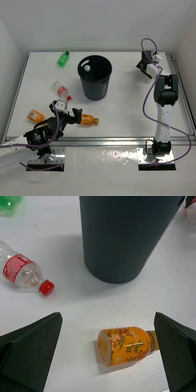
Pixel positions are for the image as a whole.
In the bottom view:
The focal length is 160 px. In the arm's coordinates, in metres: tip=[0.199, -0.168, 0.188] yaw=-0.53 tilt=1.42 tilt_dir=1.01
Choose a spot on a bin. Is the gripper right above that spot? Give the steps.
Bin: at (124, 237)
Where the gripper would land: (92, 356)
Error right in the image ≈ 0.033 m
Error up in the image ≈ 0.159 m
Image right, in the arm's axes = (cos(yaw), sin(yaw)) = (cos(-0.53), sin(-0.53)) = (0.863, -0.506)
Image up, in the arm's axes = (-sin(yaw), cos(yaw)) = (0.506, 0.863)
Move = error right * image right + error up * image up = 0.033 * (0.863, -0.506) + 0.159 * (0.506, 0.863) = (0.109, 0.121) m
Target = tip + move = (0.199, -0.168) + (0.109, 0.121) = (0.308, -0.047) m
Distance to move = sqrt(0.109^2 + 0.121^2) = 0.163 m
Lined up (within 0.02 m)? 0.163 >= 0.02, so no
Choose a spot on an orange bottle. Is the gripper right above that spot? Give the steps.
Orange bottle: at (124, 346)
Where the gripper would land: (92, 356)
Error right in the image ≈ 0.048 m
Error up in the image ≈ 0.006 m
Image right, in the arm's axes = (cos(yaw), sin(yaw)) = (cos(-0.53), sin(-0.53)) = (0.863, -0.506)
Image up, in the arm's axes = (-sin(yaw), cos(yaw)) = (0.506, 0.863)
Move = error right * image right + error up * image up = 0.048 * (0.863, -0.506) + 0.006 * (0.506, 0.863) = (0.044, -0.019) m
Target = tip + move = (0.199, -0.168) + (0.044, -0.019) = (0.243, -0.187) m
Distance to move = sqrt(0.044^2 + (-0.019)^2) = 0.048 m
Lined up (within 0.02 m)? 0.048 >= 0.02, so no
